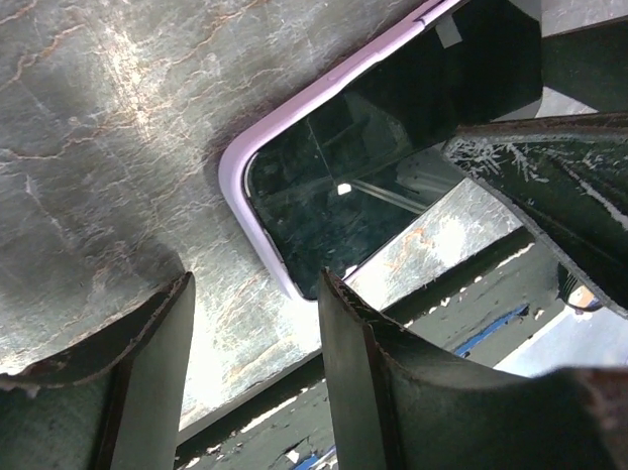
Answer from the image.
### Which way, and how far, should the hand shift sideways to be centered on the phone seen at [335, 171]?
Options: right: 1.1 inches | left: 1.1 inches
right: 1.1 inches

### What is the depth gap between the gripper fingertips and the lilac case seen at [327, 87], along the approach direction only?
Options: 1.8 inches | 3.5 inches
1.8 inches

### Hey, is the hand aimed at the lilac case to within about 1 inch?
Options: No | Yes
No

### How far forward must the end effector still travel before its fingertips come level with the phone?
Options: 1.4 inches | 2.7 inches | 11.3 inches | 5.6 inches
1.4 inches

